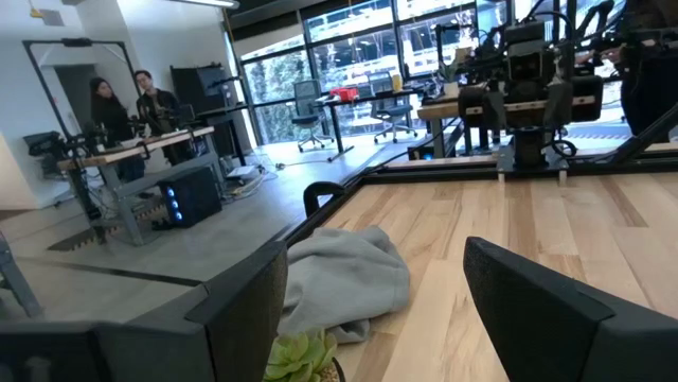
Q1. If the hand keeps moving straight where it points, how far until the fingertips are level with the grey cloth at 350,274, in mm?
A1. 236 millimetres more.

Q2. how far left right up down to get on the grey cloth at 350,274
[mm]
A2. 3 millimetres to the left and 160 millimetres down, roughly.

